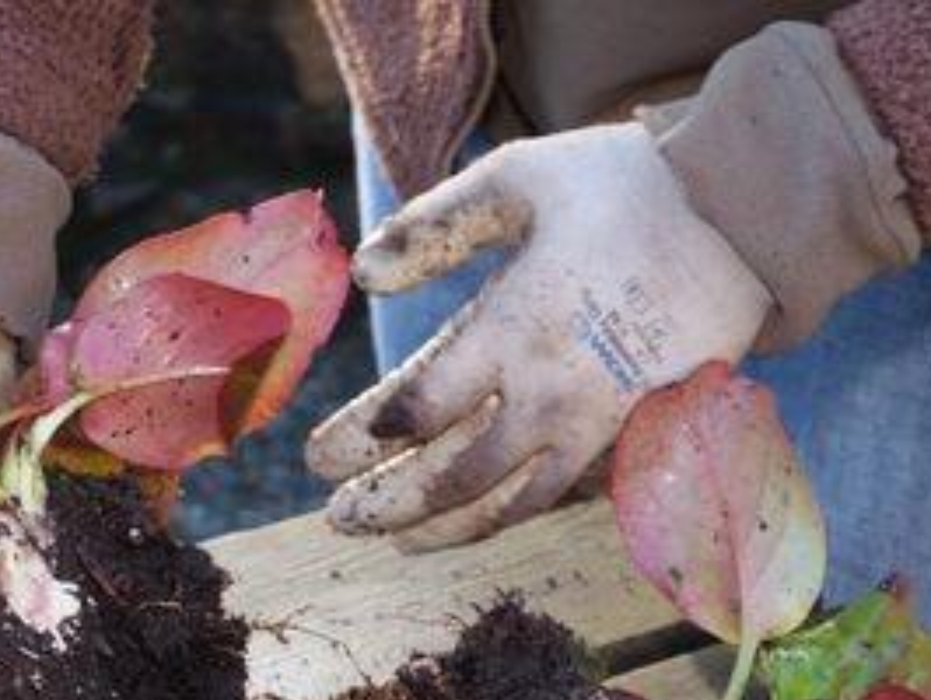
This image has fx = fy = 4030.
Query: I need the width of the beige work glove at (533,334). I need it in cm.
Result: I'd put it at 9 centimetres.
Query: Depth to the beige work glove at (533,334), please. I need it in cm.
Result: I'd say 123 centimetres.
